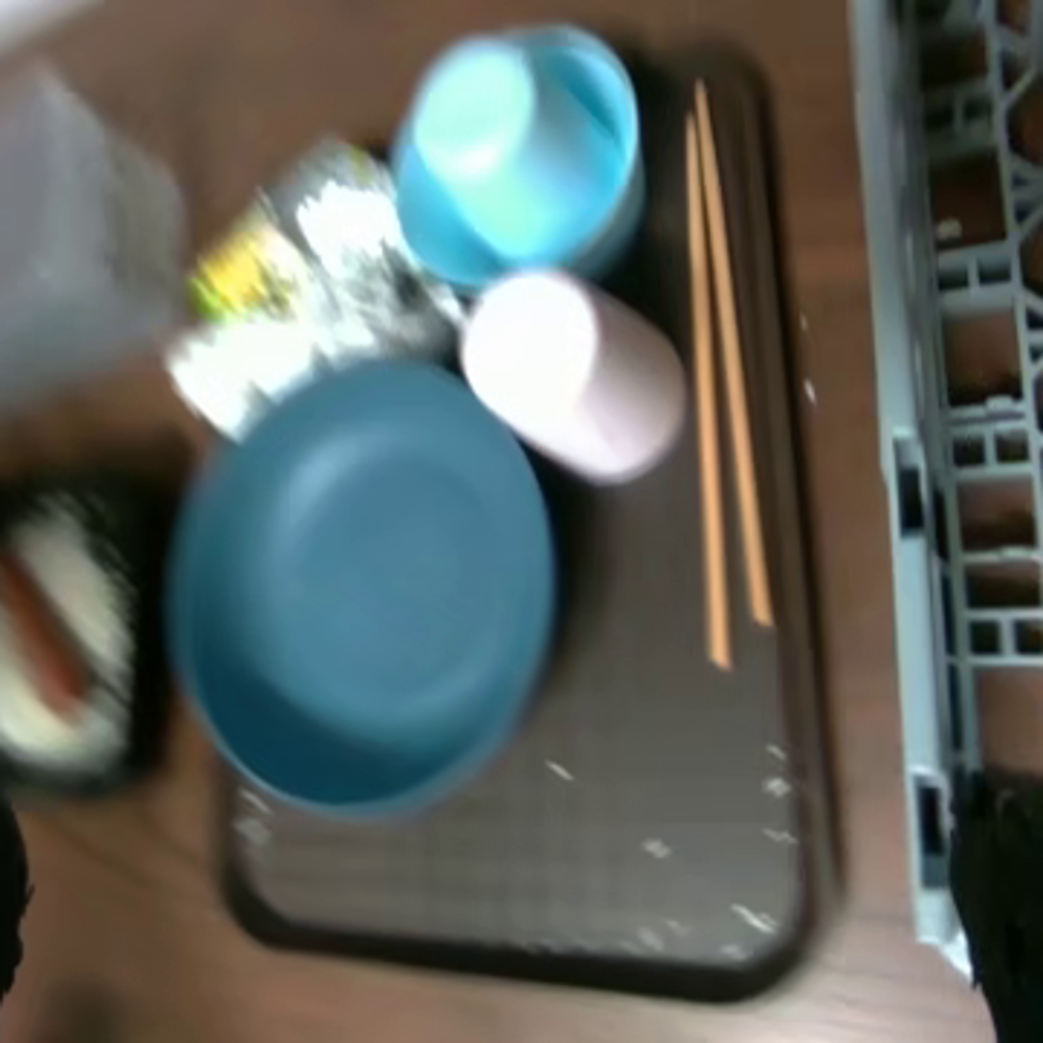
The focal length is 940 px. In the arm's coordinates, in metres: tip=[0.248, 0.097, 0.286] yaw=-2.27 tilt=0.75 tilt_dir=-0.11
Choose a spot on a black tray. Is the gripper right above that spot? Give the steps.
Black tray: at (621, 870)
Where the gripper would land: (832, 736)
Error right in the picture ≈ -0.085 m
Error up in the picture ≈ -0.056 m
Picture right, in the arm's axes = (cos(yaw), sin(yaw)) = (cos(-2.27), sin(-2.27)) = (-0.644, -0.765)
Picture up, in the arm's axes = (-sin(yaw), cos(yaw)) = (0.765, -0.644)
Move = error right × picture right + error up × picture up = -0.085 × (-0.644, -0.765) + (-0.056) × (0.765, -0.644) = (0.012, 0.101) m
Target = tip + move = (0.248, 0.097) + (0.012, 0.101) = (0.260, 0.198) m
Length of the move = √(0.012² + 0.101²) = 0.102 m
Lined up (within 0.02 m)? 0.102 ≥ 0.02, so no
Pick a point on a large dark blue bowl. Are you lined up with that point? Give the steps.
Large dark blue bowl: at (363, 549)
Where the gripper would land: (832, 736)
Error right in the picture ≈ -0.215 m
Error up in the picture ≈ 0.085 m
Picture right, in the arm's axes = (cos(yaw), sin(yaw)) = (cos(-2.27), sin(-2.27)) = (-0.644, -0.765)
Picture up, in the arm's axes = (-sin(yaw), cos(yaw)) = (0.765, -0.644)
Move = error right × picture right + error up × picture up = -0.215 × (-0.644, -0.765) + 0.085 × (0.765, -0.644) = (0.203, 0.110) m
Target = tip + move = (0.248, 0.097) + (0.203, 0.110) = (0.451, 0.207) m
Length of the move = √(0.203² + 0.110²) = 0.231 m
Lined up (within 0.02 m)? 0.231 ≥ 0.02, so no
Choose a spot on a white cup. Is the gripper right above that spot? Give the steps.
White cup: at (569, 360)
Where the gripper would land: (832, 736)
Error right in the picture ≈ -0.071 m
Error up in the picture ≈ 0.132 m
Picture right, in the arm's axes = (cos(yaw), sin(yaw)) = (cos(-2.27), sin(-2.27)) = (-0.644, -0.765)
Picture up, in the arm's axes = (-sin(yaw), cos(yaw)) = (0.765, -0.644)
Move = error right × picture right + error up × picture up = -0.071 × (-0.644, -0.765) + 0.132 × (0.765, -0.644) = (0.147, -0.031) m
Target = tip + move = (0.248, 0.097) + (0.147, -0.031) = (0.395, 0.066) m
Length of the move = √(0.147² + (-0.031)²) = 0.150 m
Lined up (within 0.02 m)? 0.150 ≥ 0.02, so no
